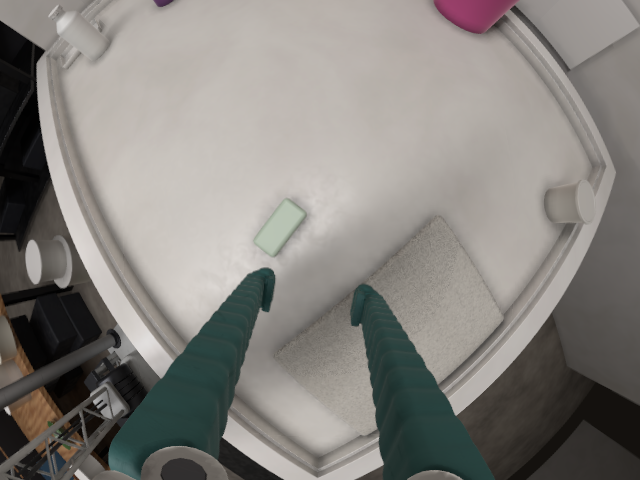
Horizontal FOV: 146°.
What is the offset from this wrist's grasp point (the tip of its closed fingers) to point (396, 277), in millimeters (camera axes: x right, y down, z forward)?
(144, -1, 132)

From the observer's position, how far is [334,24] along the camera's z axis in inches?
17.12

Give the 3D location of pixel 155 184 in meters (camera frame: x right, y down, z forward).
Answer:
(-0.344, -0.116, 0.438)

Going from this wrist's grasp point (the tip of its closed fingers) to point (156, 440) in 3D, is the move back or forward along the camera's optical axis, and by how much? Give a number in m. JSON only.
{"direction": "back", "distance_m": 0.259}

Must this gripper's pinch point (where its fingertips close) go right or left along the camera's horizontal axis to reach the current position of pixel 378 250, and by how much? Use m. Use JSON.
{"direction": "right", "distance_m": 0.114}

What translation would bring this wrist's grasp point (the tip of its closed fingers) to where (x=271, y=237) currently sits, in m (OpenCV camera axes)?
(-0.074, -0.072, 0.125)

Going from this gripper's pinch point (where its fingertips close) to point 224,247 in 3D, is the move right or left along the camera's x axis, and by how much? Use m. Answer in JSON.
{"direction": "left", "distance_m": 0.170}

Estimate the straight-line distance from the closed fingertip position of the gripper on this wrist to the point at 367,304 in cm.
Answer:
7.7

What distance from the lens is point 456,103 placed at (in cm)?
44.3

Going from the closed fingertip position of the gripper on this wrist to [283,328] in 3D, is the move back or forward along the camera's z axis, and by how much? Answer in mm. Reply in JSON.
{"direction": "forward", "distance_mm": 153}

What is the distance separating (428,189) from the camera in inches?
17.58

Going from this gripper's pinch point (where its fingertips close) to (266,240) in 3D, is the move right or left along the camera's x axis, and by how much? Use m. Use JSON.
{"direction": "left", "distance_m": 0.083}

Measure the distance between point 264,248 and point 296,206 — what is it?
90mm

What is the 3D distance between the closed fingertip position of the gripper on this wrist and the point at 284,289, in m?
0.16

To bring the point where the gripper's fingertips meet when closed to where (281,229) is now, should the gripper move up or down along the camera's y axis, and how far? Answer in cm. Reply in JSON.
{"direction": "up", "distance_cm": 8.6}

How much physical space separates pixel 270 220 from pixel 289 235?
4.1 cm

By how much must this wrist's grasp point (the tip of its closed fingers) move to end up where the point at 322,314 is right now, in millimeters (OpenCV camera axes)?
(13, 70, 153)

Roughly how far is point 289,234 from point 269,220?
0.04 metres

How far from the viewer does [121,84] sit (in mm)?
428

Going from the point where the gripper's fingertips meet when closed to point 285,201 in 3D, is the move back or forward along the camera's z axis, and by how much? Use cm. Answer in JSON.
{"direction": "forward", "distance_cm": 12.4}
